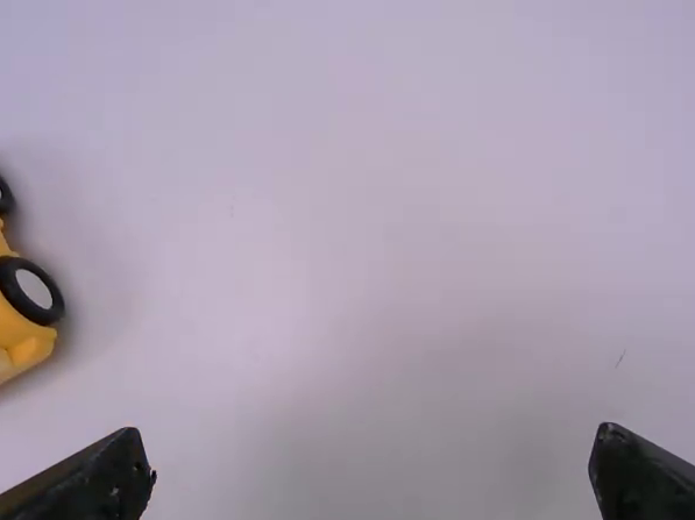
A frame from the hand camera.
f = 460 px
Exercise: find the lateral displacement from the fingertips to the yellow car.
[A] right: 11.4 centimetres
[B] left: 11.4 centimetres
B
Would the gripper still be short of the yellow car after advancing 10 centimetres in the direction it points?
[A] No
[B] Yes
A
